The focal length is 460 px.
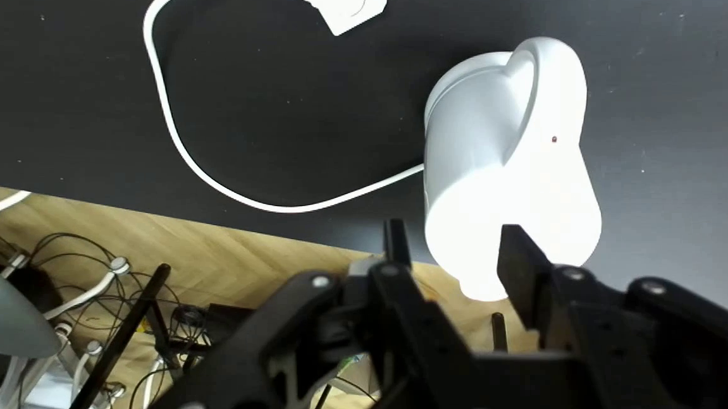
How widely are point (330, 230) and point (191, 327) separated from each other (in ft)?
5.51

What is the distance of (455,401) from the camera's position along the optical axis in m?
0.07

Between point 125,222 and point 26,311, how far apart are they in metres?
0.42

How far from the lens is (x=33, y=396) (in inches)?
95.83

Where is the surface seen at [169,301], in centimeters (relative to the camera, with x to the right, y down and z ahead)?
(-82.2, 41.0, 198.1)

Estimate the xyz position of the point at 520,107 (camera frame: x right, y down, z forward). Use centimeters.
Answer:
(11.1, -7.0, 32.9)

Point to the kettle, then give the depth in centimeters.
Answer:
[475,122], 34.3 centimeters

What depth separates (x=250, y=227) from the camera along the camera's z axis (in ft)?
2.02

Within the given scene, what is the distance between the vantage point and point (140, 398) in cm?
235.2

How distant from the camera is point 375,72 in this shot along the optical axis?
450mm

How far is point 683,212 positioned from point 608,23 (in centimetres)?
25.1

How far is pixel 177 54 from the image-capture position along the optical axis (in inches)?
18.31

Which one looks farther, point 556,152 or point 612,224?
point 612,224

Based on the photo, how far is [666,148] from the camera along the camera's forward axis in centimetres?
46.4

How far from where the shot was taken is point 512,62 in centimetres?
37.2

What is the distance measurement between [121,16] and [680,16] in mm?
500

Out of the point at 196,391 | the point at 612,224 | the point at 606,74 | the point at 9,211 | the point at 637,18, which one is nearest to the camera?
the point at 196,391

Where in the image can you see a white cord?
(216, 185)
